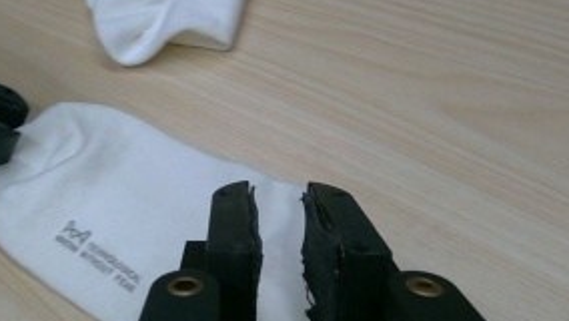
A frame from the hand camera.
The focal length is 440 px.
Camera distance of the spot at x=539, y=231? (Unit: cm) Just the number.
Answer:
16.4
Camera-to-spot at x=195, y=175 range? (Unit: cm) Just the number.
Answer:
18.4
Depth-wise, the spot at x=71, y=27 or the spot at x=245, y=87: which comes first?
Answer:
spot at x=245, y=87
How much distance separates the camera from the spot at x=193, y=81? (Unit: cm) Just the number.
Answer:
21.9
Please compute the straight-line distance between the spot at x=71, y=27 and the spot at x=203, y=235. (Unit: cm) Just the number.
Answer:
16.9
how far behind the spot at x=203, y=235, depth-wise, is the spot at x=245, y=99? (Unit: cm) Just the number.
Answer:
4.4
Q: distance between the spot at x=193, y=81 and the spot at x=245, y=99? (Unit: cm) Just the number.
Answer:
3.1
